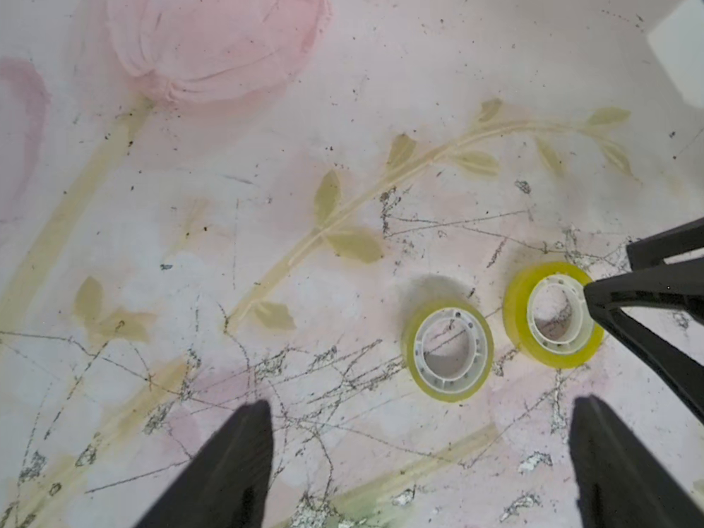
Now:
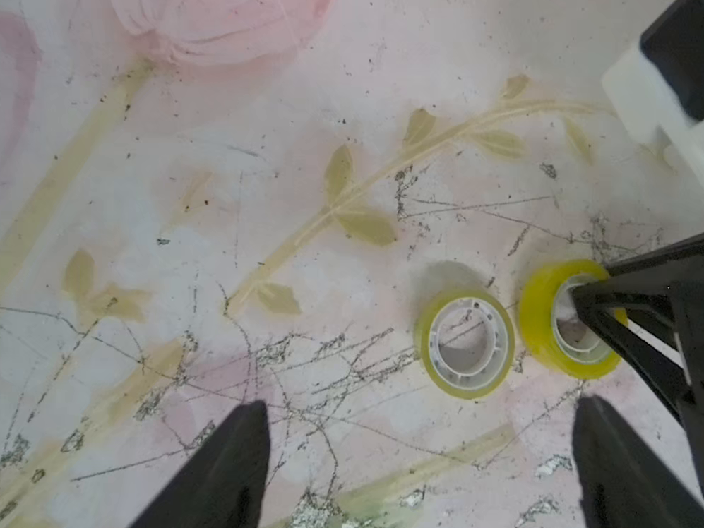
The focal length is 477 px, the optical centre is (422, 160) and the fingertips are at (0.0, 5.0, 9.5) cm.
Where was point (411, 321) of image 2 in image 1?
[397, 332]
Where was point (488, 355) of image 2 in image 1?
[470, 360]
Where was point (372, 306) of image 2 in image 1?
[361, 319]
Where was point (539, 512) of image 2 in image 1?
[522, 506]
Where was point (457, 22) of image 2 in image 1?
[434, 52]
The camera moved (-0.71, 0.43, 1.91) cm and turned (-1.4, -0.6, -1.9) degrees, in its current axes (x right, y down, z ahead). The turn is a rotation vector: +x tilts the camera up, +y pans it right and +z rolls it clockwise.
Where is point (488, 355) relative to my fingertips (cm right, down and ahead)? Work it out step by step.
Same point in image 1: (470, 360)
Lens distortion: small
Corrected for the turn = (470, 360) rotated by (1.4, 0.6, 1.9) degrees = (468, 348)
Shift in x = 468 - 488 = -20 px
Pixels from centre = 468 - 422 = 46 px
Depth = (focal length * move right - pixels from centre * move ahead) / shift = (477 * (-0.71) - 46 * 1.91) / (-20) = (-338.67 - 87.86) / (-20) = -426.53 / (-20) = 21.3 cm
Right of the camera: about 3.0 cm
Down from the camera: about 8.2 cm
Offset = (right, down, depth) - fingertips = (3.0, 8.2, 21.3) - (0.0, 5.0, 9.5) = (3.0, 3.2, 11.8) cm
Between the fingers? no
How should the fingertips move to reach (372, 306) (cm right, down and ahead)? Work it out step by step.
Same point in image 1: (361, 319)
Lens distortion: small
Corrected for the turn = (361, 319) rotated by (1.4, 0.6, 1.9) degrees = (362, 304)
Shift in x = 362 - 372 = -10 px
Pixels from centre = 362 - 422 = -60 px
Depth = (focal length * move right - pixels from centre * move ahead) / shift = (477 * (-0.71) - (-60) * 1.91) / (-10) = (-338.67 - (-114.6)) / (-10) = -224.07 / (-10) = 22.4 cm
Right of the camera: about -2.3 cm
Down from the camera: about 6.4 cm
Offset = (right, down, depth) - fingertips = (-2.3, 6.4, 22.4) - (0.0, 5.0, 9.5) = (-2.3, 1.4, 12.9) cm
Between the fingers? no
